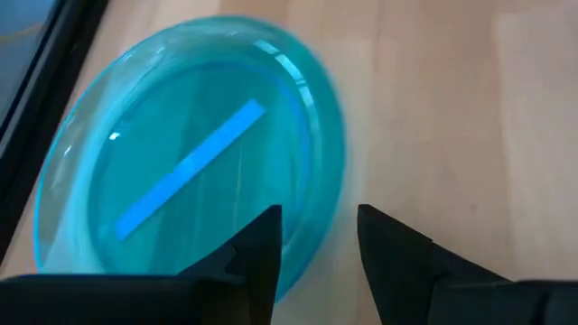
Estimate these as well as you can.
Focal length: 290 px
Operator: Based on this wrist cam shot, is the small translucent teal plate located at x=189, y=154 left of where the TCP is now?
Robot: yes
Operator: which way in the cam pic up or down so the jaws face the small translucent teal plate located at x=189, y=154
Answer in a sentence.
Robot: In the camera picture, the jaws need to travel toward the small translucent teal plate located at x=189, y=154 by going up.
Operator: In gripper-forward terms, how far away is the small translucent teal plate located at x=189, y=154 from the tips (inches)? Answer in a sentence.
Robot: Only counting the approach direction, the small translucent teal plate located at x=189, y=154 is forward of the fingertip plane by 1.6 inches.
